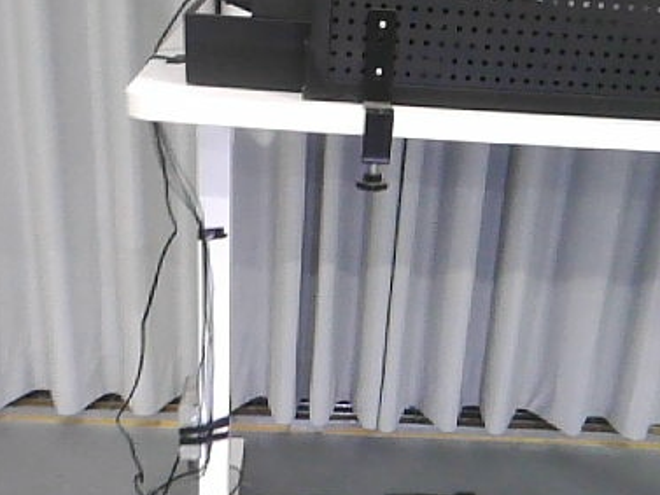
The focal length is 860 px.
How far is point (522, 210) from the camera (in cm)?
166.9
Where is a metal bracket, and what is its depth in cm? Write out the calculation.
Location: (379, 46)
Opposite edges: (373, 191), (382, 9)
Size in the image = sqrt((382 - 373)^2 + (191 - 9)^2) = 182 px
True size ≈ 18.2 cm
Depth = focal length * true size / size in the image = 860 * 18.2 / 182 = 86.0 cm
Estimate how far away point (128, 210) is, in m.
1.645
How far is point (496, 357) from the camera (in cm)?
180.6
